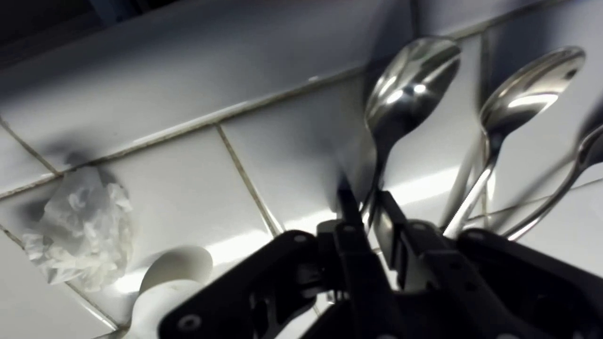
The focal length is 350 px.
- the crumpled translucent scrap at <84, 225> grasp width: 4.4 centimeters
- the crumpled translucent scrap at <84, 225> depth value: 13.3 centimeters
